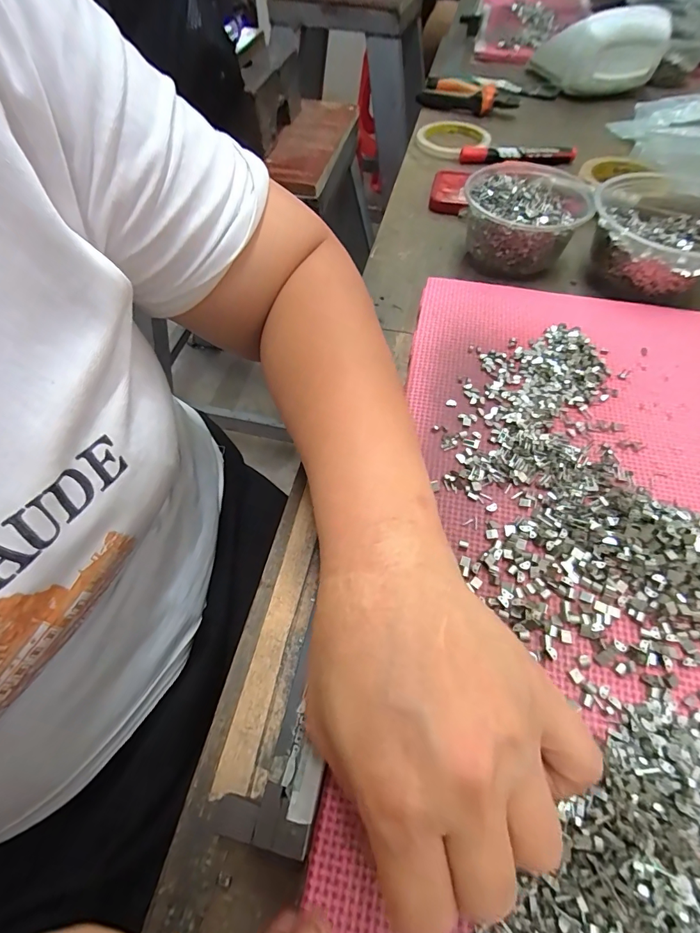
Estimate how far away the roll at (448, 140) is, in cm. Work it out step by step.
Edges: (415, 136), (491, 141)
Physical size ≈ 10.6 cm
Size in pixels = √((491 − 415)² + (141 − 136)²) = 76 px
Focal length ≈ 420 px
Depth = focal length × physical size / size in pixels = 420 × 10.6 / 76 = 58.6 cm
